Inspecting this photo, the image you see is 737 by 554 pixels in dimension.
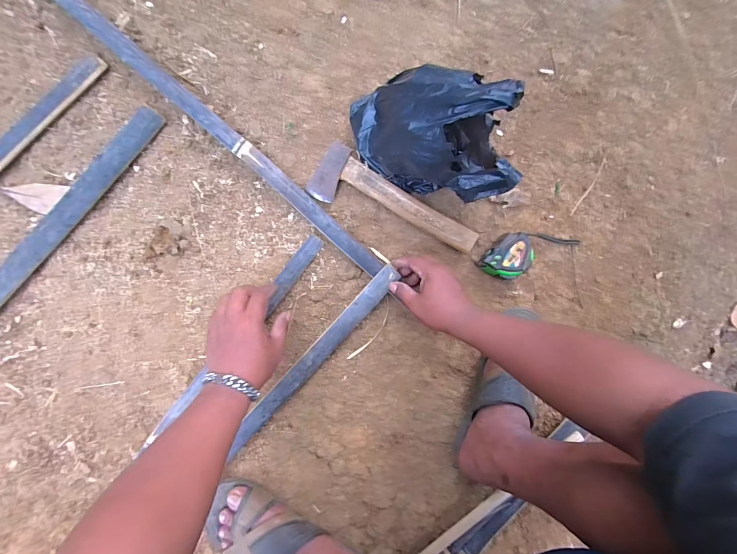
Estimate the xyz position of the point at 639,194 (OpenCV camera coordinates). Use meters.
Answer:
(0.498, -0.151, 0.596)

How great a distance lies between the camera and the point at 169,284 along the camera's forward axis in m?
0.48

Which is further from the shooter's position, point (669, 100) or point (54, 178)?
point (669, 100)

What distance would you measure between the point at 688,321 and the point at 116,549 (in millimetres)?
914

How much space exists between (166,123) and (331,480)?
0.60m

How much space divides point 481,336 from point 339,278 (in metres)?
0.23

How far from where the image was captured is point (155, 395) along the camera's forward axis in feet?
1.58

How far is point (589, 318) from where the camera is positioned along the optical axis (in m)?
0.58

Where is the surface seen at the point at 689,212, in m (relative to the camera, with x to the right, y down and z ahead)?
(0.602, -0.121, 0.608)

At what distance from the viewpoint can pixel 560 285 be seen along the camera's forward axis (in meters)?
0.57

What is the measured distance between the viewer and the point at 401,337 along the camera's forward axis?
533mm

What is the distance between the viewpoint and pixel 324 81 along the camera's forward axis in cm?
50.7

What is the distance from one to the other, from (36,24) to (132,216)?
0.28m

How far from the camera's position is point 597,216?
0.58m

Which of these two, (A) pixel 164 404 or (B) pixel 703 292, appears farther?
(B) pixel 703 292

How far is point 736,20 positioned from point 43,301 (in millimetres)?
1291

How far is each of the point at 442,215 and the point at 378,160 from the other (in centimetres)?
13.2

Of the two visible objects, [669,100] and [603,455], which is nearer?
[603,455]

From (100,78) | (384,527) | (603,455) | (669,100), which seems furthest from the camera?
(669,100)

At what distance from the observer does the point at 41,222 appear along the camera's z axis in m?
0.44

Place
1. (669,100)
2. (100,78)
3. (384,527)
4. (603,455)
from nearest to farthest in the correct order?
(603,455) < (100,78) < (384,527) < (669,100)

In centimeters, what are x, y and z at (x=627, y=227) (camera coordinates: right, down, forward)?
(47.1, -9.0, 58.8)

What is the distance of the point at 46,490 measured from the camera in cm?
46.5
